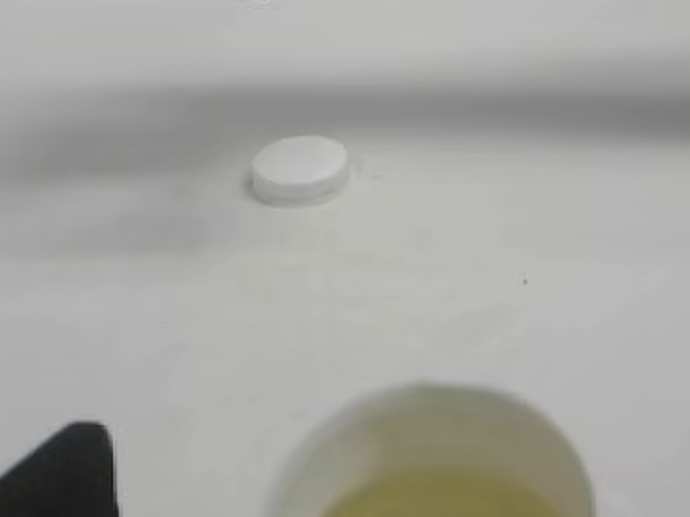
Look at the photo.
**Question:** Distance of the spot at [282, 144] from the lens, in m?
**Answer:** 0.402 m

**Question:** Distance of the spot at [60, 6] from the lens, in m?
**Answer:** 0.568 m

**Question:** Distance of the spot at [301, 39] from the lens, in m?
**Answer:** 0.502 m

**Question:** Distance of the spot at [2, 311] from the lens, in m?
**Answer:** 0.332 m

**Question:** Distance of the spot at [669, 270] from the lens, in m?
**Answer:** 0.316 m

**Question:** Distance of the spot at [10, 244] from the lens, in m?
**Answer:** 0.365 m

